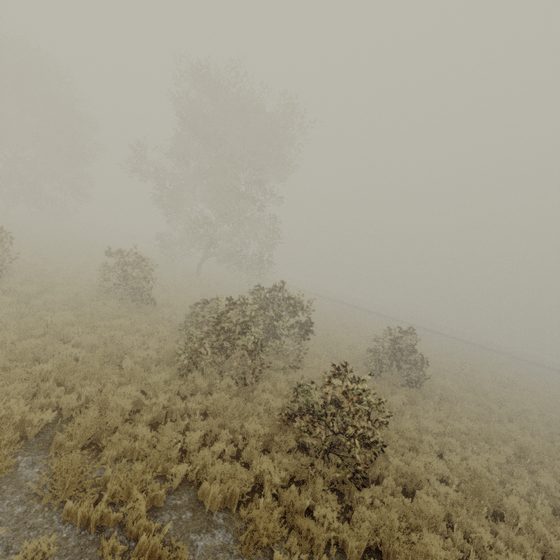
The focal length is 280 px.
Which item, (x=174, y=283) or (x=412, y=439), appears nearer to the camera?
(x=412, y=439)

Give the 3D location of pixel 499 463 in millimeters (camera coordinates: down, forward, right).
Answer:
(6122, 9352, 7321)

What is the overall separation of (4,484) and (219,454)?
3.59 meters

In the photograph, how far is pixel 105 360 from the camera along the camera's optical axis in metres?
8.34

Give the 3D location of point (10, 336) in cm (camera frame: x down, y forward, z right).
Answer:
(157, 779, -749)

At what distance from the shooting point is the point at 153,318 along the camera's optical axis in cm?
1281

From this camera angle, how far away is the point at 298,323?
1176cm

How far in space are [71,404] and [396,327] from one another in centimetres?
1354

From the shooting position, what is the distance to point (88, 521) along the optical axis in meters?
4.12

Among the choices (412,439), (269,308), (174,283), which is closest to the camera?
(412,439)

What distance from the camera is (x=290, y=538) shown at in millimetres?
4766

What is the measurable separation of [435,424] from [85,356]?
1246 cm

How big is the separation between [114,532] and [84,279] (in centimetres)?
1421

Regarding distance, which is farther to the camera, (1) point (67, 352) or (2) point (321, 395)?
(1) point (67, 352)

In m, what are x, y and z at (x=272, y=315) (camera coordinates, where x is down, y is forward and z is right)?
(1.37, 10.84, -0.29)

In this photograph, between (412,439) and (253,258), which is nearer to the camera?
(412,439)

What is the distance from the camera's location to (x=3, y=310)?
31.8 feet

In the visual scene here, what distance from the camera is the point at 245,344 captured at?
29.6ft

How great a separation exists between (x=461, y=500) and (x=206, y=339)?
8.12 metres

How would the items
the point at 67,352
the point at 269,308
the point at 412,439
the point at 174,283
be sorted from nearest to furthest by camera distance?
the point at 67,352, the point at 412,439, the point at 269,308, the point at 174,283

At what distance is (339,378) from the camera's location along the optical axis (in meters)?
7.50

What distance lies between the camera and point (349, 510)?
5.82 m

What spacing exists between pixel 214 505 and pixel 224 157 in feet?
74.3
